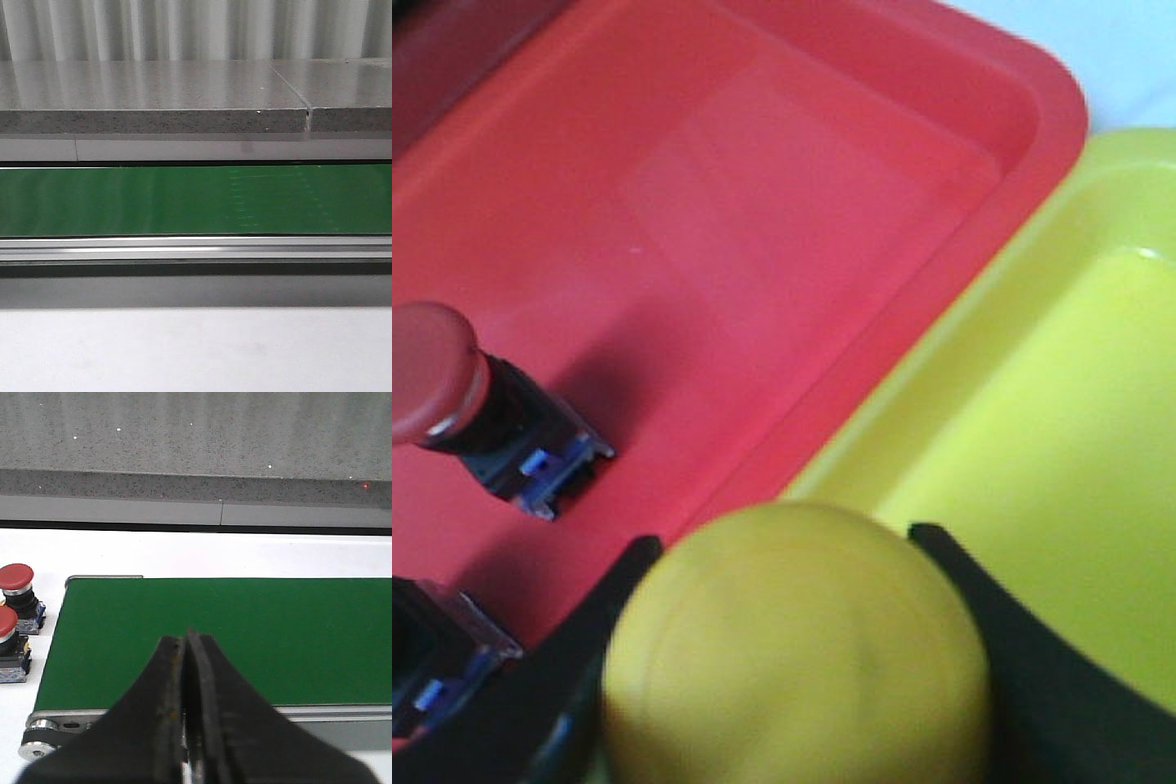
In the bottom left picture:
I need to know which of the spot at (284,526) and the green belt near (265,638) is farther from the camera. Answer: the spot at (284,526)
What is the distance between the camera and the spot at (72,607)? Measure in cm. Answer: 37.7cm
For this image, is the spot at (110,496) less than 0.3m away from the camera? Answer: nope
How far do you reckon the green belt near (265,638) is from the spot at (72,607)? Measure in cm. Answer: 18.2cm
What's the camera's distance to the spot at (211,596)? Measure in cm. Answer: 40.0cm
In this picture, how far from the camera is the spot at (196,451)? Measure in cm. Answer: 58.8cm
